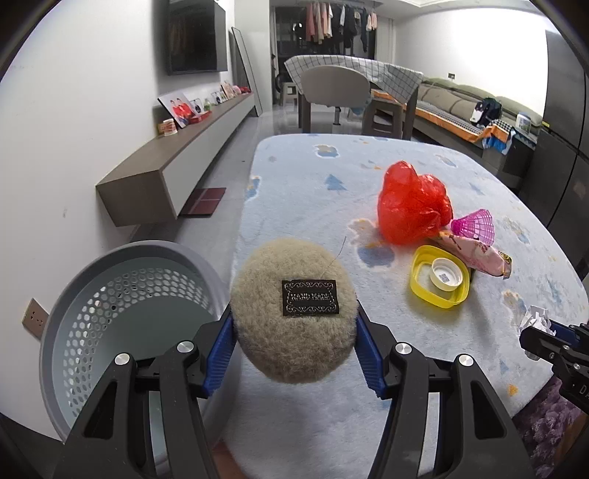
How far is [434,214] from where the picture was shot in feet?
0.780

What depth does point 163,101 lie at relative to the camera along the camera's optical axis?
0.880 meters

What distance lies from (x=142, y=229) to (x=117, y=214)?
0.238m

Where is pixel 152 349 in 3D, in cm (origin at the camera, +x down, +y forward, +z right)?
(17.5, 30.1, -24.4)

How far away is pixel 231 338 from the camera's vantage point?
9.7cm

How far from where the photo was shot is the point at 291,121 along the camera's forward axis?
2593 millimetres

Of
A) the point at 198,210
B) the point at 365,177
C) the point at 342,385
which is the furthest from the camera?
the point at 198,210

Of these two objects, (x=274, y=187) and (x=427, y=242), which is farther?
(x=274, y=187)

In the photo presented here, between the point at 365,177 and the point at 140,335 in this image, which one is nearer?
the point at 140,335

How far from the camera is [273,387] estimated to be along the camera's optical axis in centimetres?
14.4

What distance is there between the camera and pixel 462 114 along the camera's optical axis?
1696 millimetres

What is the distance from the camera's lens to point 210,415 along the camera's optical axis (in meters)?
0.109

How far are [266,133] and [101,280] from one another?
227.4 cm

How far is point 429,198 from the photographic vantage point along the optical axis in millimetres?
241

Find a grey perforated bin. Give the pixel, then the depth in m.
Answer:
[122, 317], 0.255 m

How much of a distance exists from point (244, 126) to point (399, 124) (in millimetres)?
1806

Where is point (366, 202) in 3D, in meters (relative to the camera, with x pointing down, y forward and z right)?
(-0.066, 0.321, 0.107)

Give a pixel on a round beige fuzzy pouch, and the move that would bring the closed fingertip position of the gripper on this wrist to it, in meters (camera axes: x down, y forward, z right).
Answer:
(295, 310), offset (-0.008, -0.038, 0.000)
